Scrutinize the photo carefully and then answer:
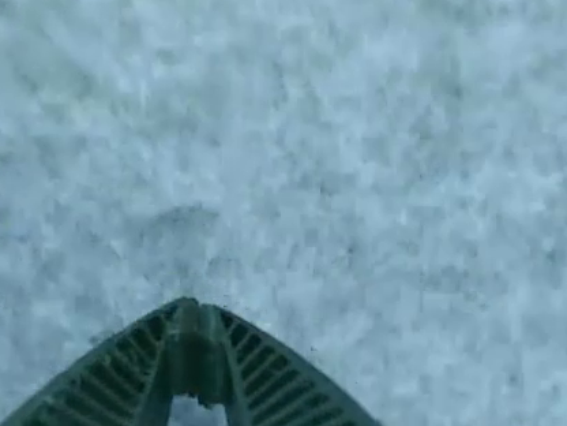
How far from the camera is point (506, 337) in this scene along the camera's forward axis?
0.13 m

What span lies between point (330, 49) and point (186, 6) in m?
0.03

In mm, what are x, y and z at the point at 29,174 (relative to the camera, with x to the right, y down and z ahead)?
(-54, -8, 128)

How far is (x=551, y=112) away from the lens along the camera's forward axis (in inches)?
5.36

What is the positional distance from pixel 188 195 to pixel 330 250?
0.106ft

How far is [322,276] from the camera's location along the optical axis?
0.13m

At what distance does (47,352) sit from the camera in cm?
12.5

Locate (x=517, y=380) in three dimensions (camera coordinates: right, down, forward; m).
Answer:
(0.048, 0.034, 0.132)

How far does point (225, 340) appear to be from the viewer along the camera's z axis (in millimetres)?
111

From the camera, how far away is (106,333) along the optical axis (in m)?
0.13

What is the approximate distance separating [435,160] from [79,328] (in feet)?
0.27

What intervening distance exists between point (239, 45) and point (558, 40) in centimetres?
6.9

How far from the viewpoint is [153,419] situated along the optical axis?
9.9cm

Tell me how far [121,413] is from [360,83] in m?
0.08

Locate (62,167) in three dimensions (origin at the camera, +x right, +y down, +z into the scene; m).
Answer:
(-0.048, -0.010, 0.129)

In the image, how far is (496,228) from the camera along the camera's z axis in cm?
13.4

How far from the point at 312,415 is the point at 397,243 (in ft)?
0.16

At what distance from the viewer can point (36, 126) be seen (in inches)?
5.09
